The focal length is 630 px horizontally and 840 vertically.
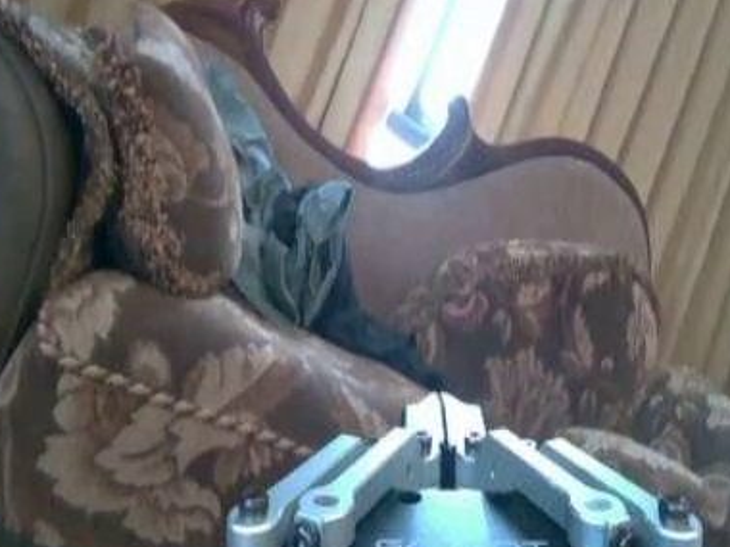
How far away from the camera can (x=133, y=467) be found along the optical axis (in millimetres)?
693

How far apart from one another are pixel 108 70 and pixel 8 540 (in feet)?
1.385

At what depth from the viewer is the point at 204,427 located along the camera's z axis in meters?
0.720

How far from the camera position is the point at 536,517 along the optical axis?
0.146m

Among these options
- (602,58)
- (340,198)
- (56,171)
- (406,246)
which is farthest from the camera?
(602,58)

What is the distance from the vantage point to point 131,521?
0.694 metres

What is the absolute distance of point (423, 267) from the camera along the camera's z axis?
5.577 ft

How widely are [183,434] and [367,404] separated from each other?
0.248 metres

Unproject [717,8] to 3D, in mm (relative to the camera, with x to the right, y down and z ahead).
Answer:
(1557, -877, 2593)

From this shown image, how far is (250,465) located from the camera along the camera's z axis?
0.735 metres

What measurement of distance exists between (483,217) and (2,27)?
4.332 ft

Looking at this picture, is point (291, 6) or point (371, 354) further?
point (291, 6)

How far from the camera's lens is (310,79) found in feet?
7.077

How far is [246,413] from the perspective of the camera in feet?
2.442

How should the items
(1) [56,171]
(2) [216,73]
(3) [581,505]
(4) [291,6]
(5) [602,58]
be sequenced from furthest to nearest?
(5) [602,58]
(4) [291,6]
(2) [216,73]
(1) [56,171]
(3) [581,505]

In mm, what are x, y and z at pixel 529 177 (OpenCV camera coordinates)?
(498, -219, 1849)

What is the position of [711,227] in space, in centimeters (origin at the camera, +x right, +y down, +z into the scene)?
(158.2, -15.7, 273.3)

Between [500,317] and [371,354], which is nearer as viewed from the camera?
[371,354]

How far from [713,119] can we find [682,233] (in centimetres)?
40.5

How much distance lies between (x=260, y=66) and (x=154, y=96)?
81.8 centimetres

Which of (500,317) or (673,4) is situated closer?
(500,317)

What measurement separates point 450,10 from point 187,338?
186.4cm

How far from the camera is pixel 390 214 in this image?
1.702 metres
